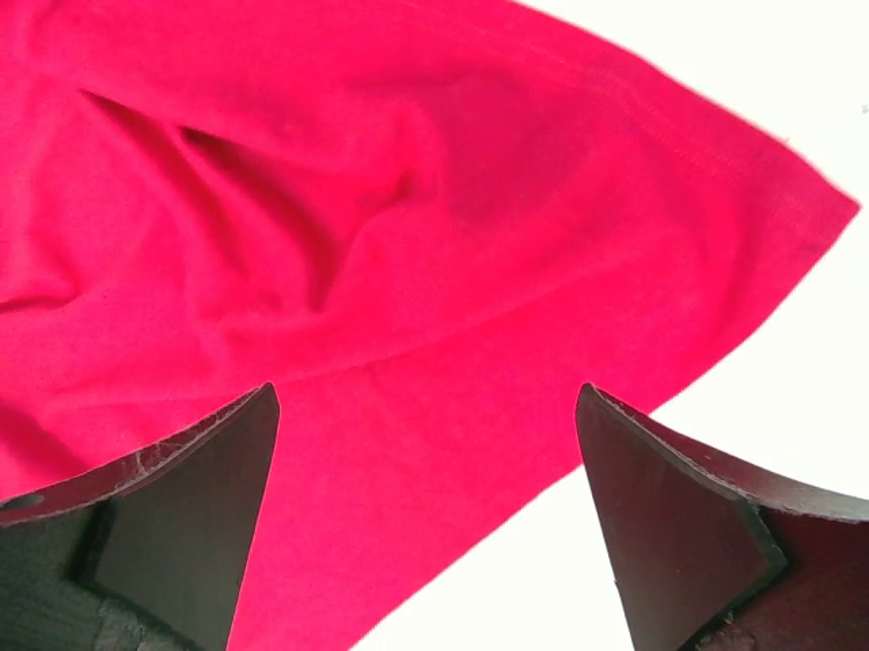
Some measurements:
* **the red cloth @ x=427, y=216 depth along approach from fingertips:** 10.3 centimeters
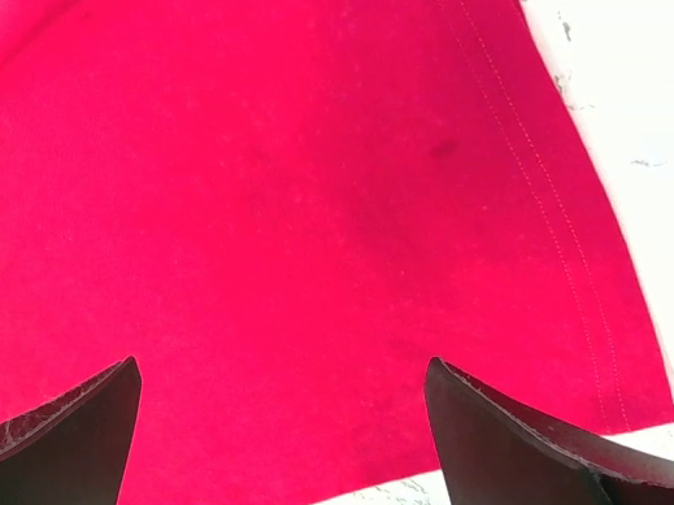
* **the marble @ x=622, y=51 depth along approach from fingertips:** 10.0 centimeters
